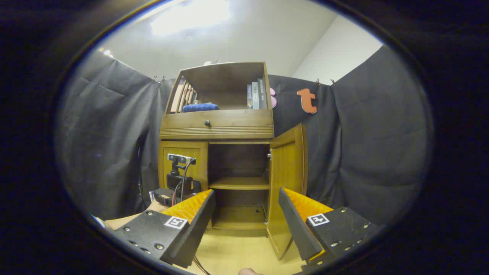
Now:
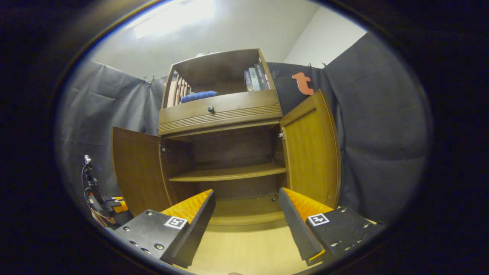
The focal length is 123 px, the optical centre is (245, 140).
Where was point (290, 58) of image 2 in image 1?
[302, 70]
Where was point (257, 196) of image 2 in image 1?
[243, 205]
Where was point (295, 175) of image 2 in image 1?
[275, 194]
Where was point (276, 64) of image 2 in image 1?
[283, 78]
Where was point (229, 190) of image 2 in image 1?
[218, 197]
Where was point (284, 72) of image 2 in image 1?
[290, 87]
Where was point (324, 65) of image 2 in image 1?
[332, 81]
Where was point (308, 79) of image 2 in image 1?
[312, 96]
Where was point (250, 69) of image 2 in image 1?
[253, 84]
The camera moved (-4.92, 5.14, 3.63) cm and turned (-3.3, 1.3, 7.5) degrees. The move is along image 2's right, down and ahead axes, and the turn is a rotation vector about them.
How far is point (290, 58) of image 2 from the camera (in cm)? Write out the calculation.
Same point in image 1: (302, 70)
Lens distortion: too large to triangulate
Depth by eye ≈ 183.4 cm
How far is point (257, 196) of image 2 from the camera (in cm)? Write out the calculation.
Same point in image 1: (243, 205)
Lens distortion: too large to triangulate
Depth by eye ≈ 83.1 cm
